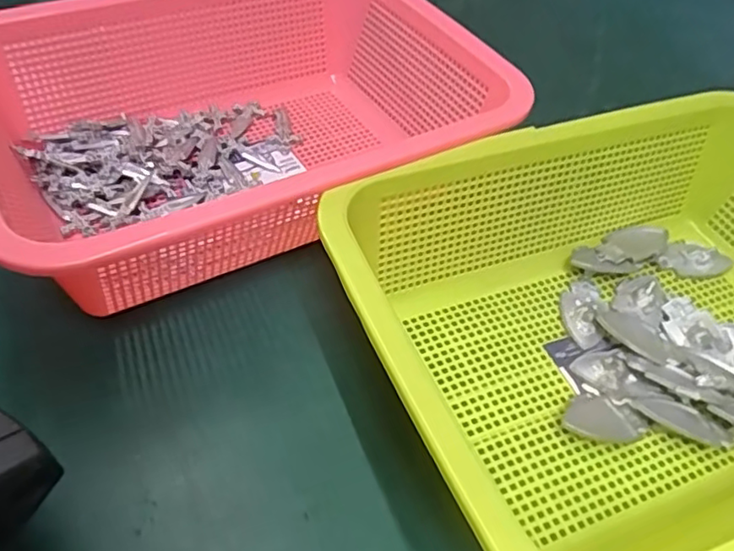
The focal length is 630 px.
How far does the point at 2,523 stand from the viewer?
0.184 meters

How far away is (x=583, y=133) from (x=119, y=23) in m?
0.259

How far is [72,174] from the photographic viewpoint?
0.333 metres

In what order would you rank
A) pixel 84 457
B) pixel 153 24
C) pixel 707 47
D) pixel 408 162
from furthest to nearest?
pixel 707 47, pixel 153 24, pixel 408 162, pixel 84 457

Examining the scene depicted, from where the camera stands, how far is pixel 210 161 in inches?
14.32

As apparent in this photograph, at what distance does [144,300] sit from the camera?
11.63 inches

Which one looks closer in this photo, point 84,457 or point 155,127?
point 84,457

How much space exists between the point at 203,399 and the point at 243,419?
0.022 m

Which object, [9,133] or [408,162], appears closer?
[408,162]

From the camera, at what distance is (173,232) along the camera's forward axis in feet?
0.780

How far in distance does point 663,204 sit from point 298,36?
10.04 inches

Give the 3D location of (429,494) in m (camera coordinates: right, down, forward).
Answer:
(0.025, 0.089, 0.260)

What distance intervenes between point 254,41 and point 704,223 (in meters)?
0.303

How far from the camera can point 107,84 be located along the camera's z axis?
0.367 metres

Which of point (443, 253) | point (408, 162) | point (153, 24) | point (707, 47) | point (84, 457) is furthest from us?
point (707, 47)

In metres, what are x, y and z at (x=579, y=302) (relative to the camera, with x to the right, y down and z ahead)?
(0.110, 0.014, 0.336)

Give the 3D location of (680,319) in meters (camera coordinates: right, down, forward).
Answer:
(0.159, 0.022, 0.333)

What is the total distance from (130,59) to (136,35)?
1.7 centimetres

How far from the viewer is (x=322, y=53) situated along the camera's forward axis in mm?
438

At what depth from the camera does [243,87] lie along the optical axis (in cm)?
41.9

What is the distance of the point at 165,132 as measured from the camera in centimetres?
37.2

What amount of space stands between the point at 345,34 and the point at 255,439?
28.6cm

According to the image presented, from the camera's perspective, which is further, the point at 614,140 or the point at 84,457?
the point at 614,140
